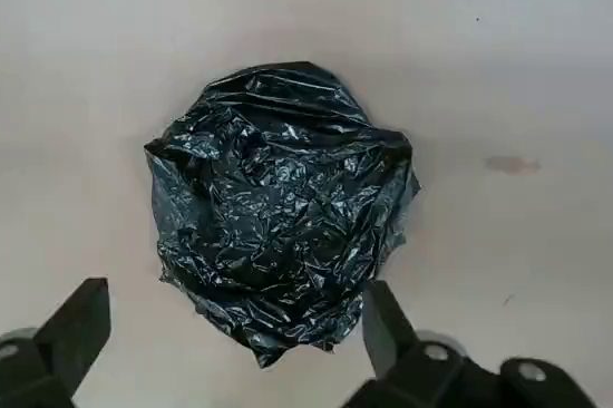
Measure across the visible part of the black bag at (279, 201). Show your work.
True span ≈ 33.2 cm
Opposite edges: (192, 302), (361, 108)
Span in pixels = √((361 - 192)² + (302 - 108)²) = 257 px
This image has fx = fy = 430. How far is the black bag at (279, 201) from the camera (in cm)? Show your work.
Depth = focal length × true span / span in pixels = 430 × 33.2 / 257 = 55.5 cm
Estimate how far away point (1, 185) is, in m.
0.590
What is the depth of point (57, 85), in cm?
55.3
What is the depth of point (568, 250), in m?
0.591
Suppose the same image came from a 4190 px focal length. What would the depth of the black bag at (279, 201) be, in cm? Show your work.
Depth = focal length × true span / span in pixels = 4190 × 33.2 / 257 = 541.3 cm
